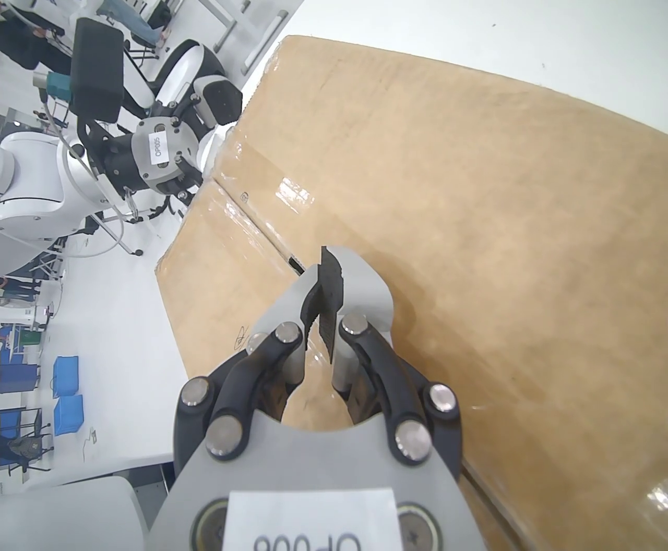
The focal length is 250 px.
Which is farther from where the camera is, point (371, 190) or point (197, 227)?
point (197, 227)

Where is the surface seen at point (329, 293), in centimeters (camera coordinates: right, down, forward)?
(0.1, 1.2, 10.7)

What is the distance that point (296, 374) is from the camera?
0.09 m

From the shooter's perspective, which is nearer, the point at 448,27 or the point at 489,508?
the point at 489,508

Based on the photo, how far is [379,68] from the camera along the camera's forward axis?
13.4 centimetres

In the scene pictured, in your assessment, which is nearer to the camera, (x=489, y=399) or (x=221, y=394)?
(x=221, y=394)

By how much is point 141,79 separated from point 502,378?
230.1 centimetres

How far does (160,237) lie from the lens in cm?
192.4

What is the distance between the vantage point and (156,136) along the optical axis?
0.25 meters

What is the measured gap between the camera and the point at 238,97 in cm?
27.8

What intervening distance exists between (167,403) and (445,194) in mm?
2063

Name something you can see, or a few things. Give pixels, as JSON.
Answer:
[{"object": "cardboard", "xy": [469, 208]}]

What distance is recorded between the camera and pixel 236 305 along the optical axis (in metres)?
0.17

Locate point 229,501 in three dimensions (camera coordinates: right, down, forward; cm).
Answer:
(-1.8, 4.4, 4.4)

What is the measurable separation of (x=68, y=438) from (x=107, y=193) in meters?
4.13

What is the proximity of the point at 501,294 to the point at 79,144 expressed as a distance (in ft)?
1.16

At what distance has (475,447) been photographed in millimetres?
90

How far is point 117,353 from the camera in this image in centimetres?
207.5
